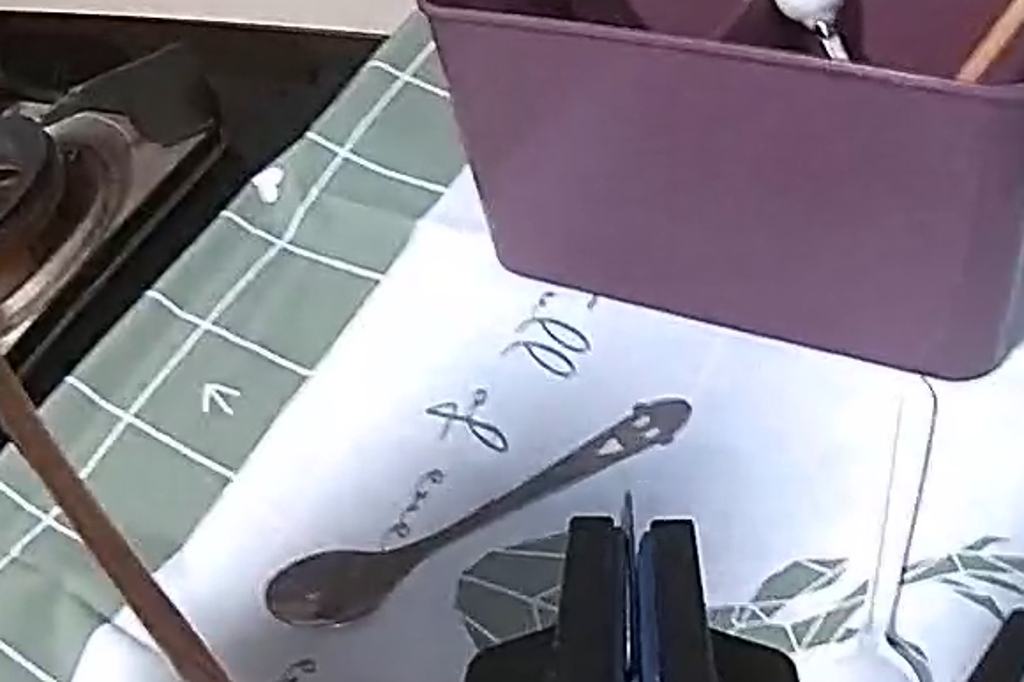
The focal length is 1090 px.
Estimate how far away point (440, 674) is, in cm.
27.8
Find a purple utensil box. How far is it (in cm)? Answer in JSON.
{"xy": [749, 172], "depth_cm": 30.3}
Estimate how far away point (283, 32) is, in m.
0.538
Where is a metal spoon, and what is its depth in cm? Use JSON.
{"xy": [458, 516], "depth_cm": 31.7}
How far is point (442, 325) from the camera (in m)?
0.374
